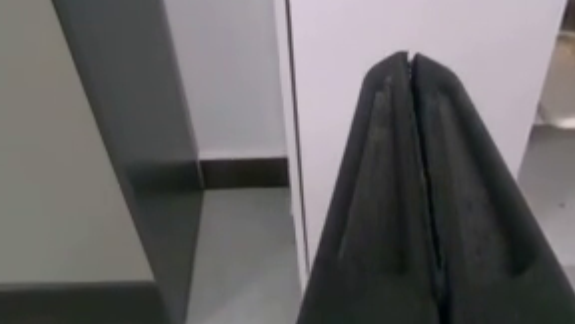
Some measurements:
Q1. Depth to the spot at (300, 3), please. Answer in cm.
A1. 54.3

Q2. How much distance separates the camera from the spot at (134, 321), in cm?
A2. 98.0

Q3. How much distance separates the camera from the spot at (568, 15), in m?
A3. 0.834

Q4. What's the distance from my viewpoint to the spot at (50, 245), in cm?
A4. 82.9

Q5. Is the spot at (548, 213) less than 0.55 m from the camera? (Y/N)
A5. N

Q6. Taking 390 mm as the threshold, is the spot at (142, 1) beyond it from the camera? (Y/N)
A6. Y

